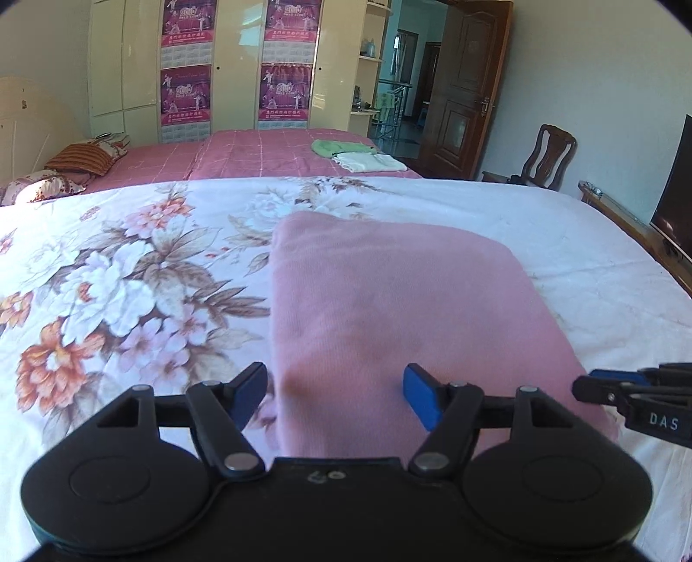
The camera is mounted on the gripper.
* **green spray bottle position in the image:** green spray bottle not found
* **pink-covered bed pixel:** (260,151)
* **floral bedspread in frame:** yes
* **3D distance between the surface at (192,73) and the folded pink garment near (389,311):** 2.4m
* **pixel of the wooden chair:** (549,156)
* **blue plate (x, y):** not found
